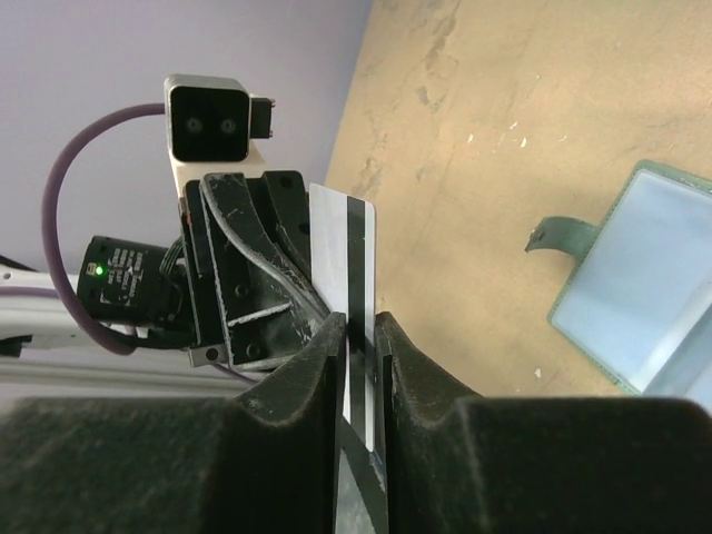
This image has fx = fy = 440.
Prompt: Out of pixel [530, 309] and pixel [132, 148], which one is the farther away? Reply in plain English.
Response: It would be pixel [132, 148].

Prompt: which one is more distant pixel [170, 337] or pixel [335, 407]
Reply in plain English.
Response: Pixel [170, 337] is deeper.

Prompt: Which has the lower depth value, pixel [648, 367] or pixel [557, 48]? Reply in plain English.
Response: Pixel [648, 367] is closest.

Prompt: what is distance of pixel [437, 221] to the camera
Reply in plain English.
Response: It's roughly 16.2 inches from the lens.

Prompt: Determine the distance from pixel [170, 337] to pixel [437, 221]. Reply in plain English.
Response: ~9.8 inches

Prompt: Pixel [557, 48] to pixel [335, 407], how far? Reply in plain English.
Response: About 12.2 inches, straight-line.

